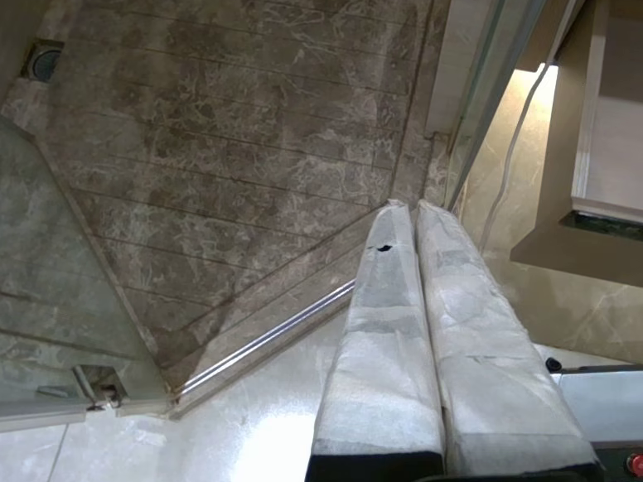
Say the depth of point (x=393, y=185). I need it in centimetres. Looks like 93.1 cm.
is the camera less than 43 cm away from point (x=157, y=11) No.
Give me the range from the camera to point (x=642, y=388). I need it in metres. About 0.620 m.
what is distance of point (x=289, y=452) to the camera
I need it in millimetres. Roughly 837 mm from the viewpoint.
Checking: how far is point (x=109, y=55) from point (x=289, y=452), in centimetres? My estimate is 78.3 cm.
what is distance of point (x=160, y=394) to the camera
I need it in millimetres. Estimated at 783 mm.
